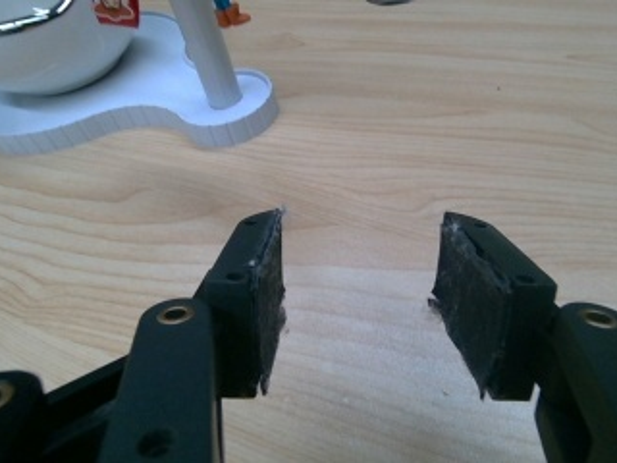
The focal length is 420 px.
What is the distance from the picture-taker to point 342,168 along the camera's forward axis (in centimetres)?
21.4

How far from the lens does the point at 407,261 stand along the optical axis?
172mm

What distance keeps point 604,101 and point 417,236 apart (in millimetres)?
135

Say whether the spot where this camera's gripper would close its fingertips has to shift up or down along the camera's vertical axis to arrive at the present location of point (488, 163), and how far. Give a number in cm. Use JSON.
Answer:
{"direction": "up", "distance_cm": 4.0}

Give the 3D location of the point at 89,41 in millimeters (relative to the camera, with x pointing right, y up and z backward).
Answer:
(-131, 114, -255)

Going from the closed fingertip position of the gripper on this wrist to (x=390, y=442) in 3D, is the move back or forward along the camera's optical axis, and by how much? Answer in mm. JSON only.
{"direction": "forward", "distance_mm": 19}

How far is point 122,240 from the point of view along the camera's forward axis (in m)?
0.209

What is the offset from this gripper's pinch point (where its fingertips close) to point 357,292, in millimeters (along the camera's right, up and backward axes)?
(6, -18, -55)

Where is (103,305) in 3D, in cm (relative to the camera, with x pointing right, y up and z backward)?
(-8.9, -3.2, -18.5)

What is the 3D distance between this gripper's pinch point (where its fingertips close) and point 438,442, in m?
0.067

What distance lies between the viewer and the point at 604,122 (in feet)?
0.668

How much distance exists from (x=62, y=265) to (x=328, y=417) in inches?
5.83

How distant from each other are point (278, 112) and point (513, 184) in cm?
14.0

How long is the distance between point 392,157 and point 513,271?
0.147 meters

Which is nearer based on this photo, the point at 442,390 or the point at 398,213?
the point at 442,390

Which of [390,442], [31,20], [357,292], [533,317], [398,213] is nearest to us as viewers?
[533,317]

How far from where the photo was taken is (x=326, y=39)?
0.304 metres

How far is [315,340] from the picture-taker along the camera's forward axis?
158 millimetres

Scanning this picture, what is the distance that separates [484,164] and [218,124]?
14.1 centimetres

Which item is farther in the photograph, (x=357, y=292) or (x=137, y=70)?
(x=137, y=70)

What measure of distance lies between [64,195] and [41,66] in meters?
0.080

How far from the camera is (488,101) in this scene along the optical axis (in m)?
0.229

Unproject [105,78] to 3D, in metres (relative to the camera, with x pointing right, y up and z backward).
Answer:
(-0.140, 0.106, -0.295)

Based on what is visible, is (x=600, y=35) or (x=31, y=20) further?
(x=600, y=35)

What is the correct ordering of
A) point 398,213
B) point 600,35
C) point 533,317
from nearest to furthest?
1. point 533,317
2. point 398,213
3. point 600,35

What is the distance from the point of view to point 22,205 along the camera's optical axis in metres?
0.241

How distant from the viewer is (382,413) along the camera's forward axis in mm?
137
